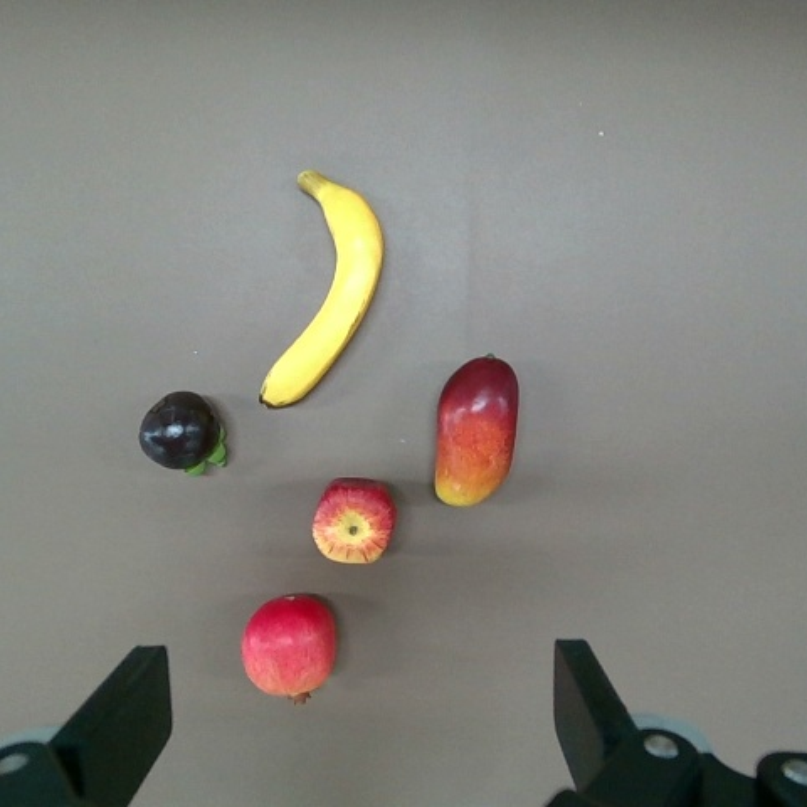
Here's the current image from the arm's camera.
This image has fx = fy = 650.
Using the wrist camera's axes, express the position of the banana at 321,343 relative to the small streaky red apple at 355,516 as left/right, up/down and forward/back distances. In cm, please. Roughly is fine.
left by 3, up by 13 and forward by 1

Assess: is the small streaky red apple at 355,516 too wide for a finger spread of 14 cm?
no

